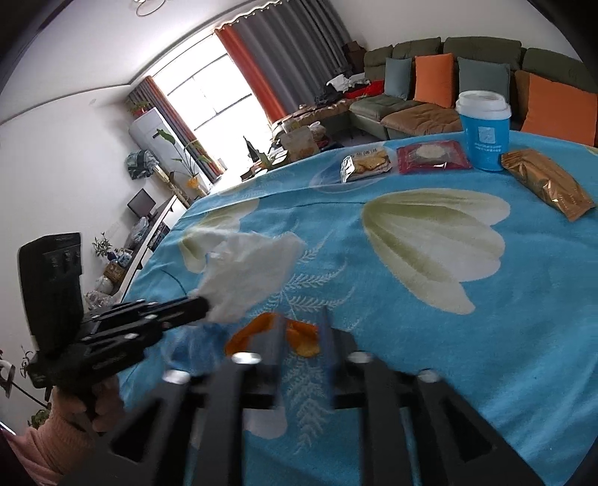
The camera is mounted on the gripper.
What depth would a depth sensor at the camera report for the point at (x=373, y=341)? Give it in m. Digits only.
0.120

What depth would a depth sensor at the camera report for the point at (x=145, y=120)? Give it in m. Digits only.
2.255

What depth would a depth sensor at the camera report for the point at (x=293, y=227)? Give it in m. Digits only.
0.231

